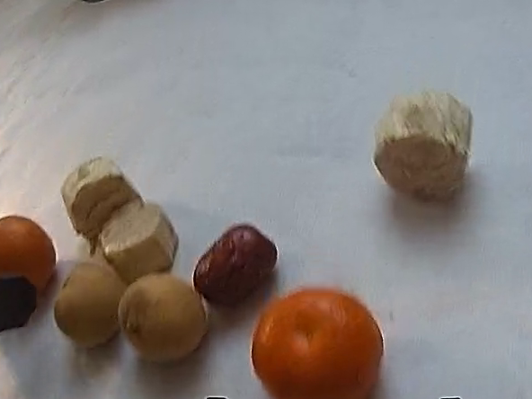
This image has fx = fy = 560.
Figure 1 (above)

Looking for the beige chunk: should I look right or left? Right.
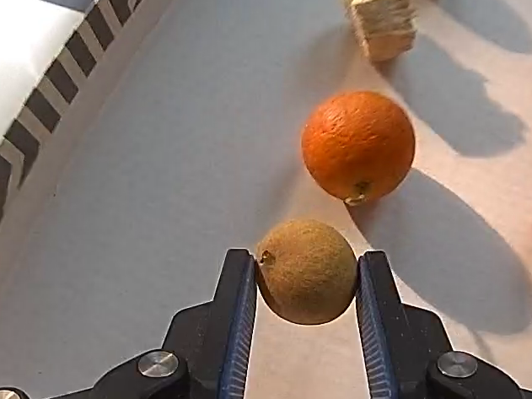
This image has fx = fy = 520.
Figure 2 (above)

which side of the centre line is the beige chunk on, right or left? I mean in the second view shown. Right.
